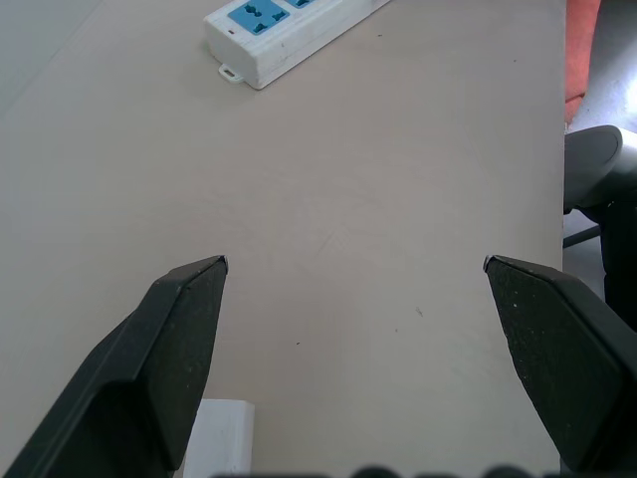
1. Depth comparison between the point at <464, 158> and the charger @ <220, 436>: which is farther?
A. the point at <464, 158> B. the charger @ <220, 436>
A
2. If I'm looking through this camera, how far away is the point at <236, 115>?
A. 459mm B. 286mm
B
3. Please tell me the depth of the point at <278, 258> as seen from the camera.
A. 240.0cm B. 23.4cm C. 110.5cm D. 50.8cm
B
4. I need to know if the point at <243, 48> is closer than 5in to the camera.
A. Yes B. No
B
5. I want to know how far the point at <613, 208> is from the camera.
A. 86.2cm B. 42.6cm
B
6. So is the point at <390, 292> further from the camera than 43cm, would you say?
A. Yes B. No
B
